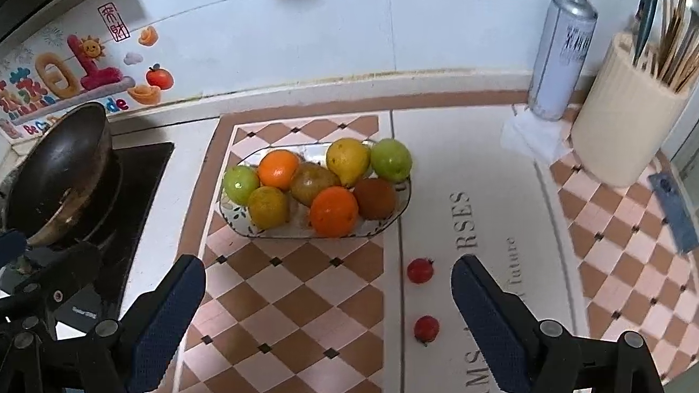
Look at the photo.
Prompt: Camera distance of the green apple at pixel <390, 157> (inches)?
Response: Approximately 16.5 in.

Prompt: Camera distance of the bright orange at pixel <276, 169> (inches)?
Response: Approximately 18.2 in.

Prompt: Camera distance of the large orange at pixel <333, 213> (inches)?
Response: Approximately 15.0 in.

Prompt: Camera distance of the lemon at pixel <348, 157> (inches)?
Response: Approximately 17.3 in.

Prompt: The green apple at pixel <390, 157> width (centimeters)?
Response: The green apple at pixel <390, 157>: about 5.4 cm.

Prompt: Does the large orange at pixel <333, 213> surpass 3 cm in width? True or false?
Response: True

